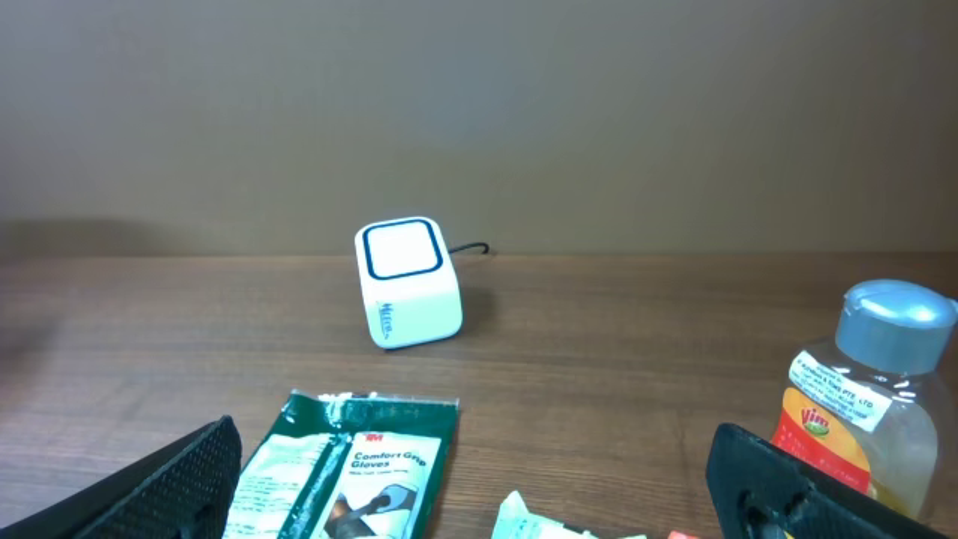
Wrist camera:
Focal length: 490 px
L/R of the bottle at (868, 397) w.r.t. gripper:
right
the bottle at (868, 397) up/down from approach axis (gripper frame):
2.4 inches down
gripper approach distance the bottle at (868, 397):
3.6 inches
